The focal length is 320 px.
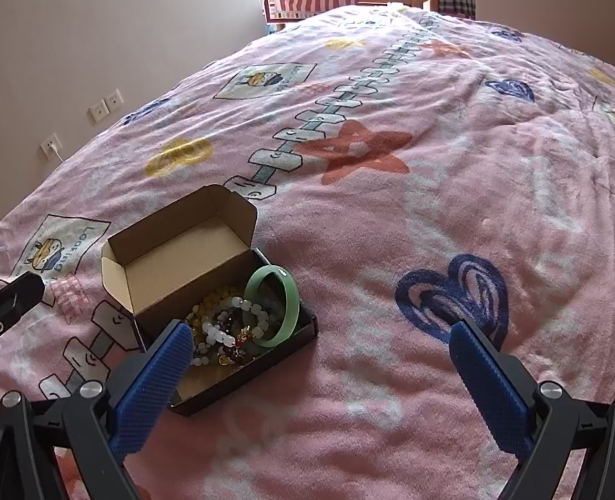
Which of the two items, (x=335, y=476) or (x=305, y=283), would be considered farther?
(x=305, y=283)

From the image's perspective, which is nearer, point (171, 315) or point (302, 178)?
point (171, 315)

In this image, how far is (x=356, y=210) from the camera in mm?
369

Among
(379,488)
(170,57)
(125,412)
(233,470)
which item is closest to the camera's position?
(125,412)

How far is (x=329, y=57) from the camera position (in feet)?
2.272

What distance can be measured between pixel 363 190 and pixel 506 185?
7.81 inches

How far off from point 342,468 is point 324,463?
0.56 inches

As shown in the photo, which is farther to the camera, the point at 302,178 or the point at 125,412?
the point at 302,178

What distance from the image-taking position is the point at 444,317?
0.284m

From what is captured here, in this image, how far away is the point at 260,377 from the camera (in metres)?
0.272

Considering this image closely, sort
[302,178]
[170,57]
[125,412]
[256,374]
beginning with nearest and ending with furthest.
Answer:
[125,412] < [256,374] < [302,178] < [170,57]

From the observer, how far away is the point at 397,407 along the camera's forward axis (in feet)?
0.787

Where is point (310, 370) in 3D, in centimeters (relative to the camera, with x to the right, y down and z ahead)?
(0.2, 10.6, 27.2)

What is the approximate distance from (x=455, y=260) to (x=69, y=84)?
1.612 meters

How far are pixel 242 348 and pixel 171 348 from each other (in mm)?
194

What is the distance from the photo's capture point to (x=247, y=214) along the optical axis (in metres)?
0.339

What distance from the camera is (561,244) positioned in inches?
11.45

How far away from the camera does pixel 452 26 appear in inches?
32.42

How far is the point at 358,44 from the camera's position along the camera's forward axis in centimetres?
73.6

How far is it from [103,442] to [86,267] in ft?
1.344

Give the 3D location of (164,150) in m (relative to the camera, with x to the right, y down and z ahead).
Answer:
(-0.255, -0.173, 0.516)

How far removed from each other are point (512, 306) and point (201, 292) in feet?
1.028

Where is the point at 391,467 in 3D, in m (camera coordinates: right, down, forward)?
(0.064, 0.174, 0.208)
